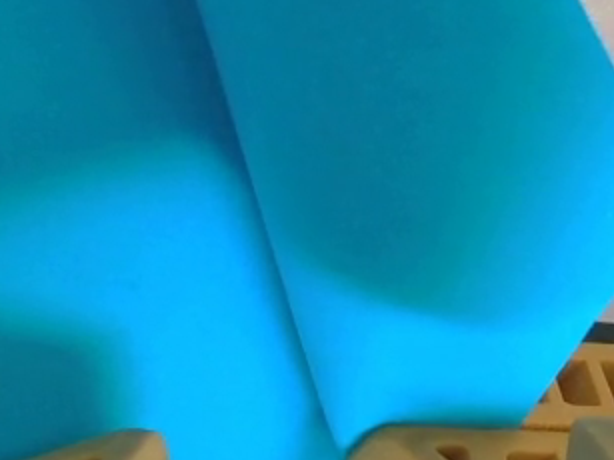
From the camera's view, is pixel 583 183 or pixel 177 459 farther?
pixel 177 459

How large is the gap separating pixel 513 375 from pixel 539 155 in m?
0.047

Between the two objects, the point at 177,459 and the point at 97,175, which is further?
the point at 177,459

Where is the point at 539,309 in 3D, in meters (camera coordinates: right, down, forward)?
(0.032, 0.011, 0.107)

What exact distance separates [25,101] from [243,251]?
1.36 inches

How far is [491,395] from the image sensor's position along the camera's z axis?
0.126m

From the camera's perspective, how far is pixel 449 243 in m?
0.096

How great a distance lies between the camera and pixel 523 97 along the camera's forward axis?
0.080 metres

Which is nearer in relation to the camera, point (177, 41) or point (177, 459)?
point (177, 41)

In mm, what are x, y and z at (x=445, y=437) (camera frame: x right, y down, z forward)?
(23, 35, 133)

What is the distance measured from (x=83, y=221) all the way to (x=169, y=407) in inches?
1.27

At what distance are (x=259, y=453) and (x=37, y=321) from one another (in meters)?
0.047

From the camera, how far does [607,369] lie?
6.01 inches

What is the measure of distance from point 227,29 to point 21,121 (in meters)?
0.023

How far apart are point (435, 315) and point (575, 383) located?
0.057 metres

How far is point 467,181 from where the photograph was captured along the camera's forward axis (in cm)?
8.9

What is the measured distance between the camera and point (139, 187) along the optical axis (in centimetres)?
9.1

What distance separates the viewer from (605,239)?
3.79 inches

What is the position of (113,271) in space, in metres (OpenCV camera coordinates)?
(-0.023, 0.005, 0.094)

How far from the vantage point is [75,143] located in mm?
84

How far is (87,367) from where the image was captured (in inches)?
3.83
